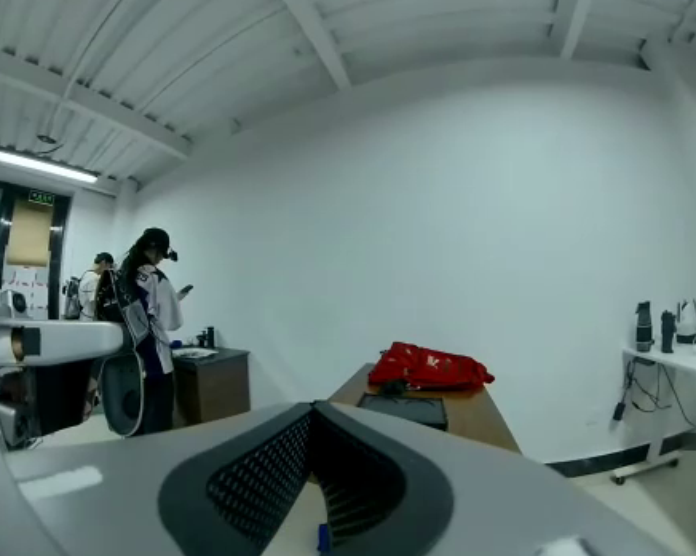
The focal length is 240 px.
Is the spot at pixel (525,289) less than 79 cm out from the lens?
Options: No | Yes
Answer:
No
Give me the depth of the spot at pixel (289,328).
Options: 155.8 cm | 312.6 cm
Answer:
155.8 cm
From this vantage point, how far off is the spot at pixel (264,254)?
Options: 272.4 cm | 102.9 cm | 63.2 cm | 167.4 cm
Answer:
167.4 cm
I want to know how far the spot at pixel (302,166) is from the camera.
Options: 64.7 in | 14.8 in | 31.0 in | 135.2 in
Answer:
64.7 in
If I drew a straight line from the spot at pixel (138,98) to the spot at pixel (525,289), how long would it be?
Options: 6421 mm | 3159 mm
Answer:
3159 mm
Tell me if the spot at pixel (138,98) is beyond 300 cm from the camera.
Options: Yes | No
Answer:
No
